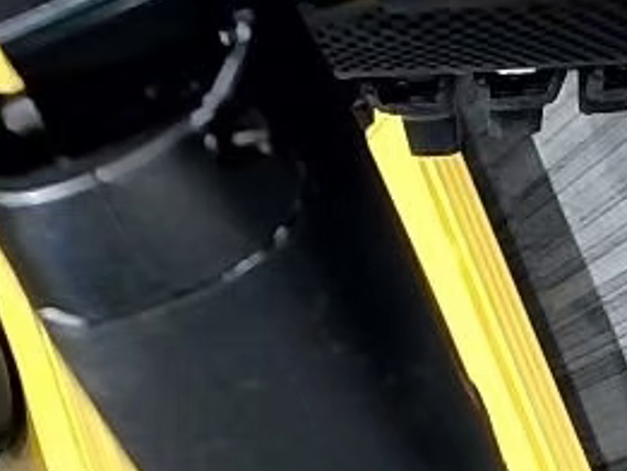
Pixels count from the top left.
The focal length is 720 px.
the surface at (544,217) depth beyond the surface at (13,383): 23.7 cm.
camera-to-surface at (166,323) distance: 5.8 cm.
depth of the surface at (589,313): 80.3 cm.
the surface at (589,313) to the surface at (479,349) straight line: 19.6 cm.
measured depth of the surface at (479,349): 69.1 cm.
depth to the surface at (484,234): 71.5 cm.
